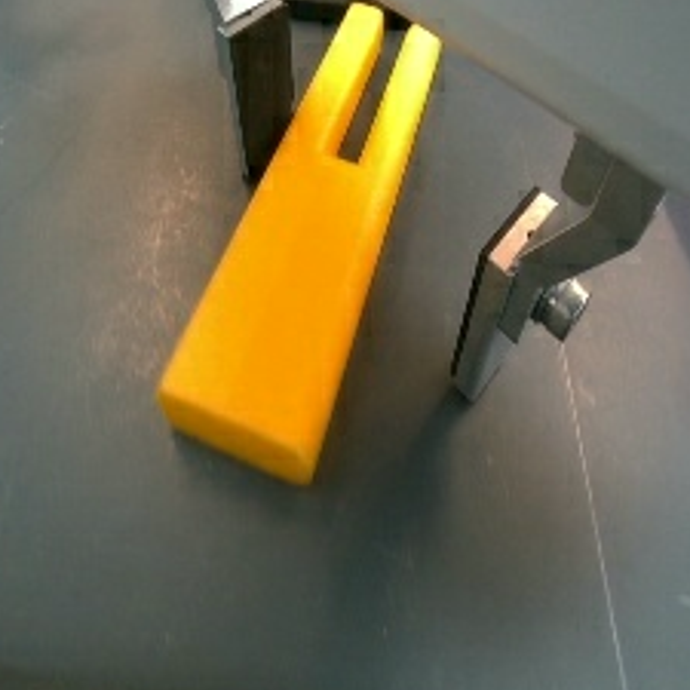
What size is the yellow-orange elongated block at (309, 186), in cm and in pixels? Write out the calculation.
Actual size ≈ 14.7 cm
Opposite edges: (229, 453), (364, 7)
Size in pixels = √((364 − 229)² + (453 − 7)²) = 466 px
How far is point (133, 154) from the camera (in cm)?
17.1
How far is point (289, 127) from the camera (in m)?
0.159
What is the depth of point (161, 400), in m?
0.113
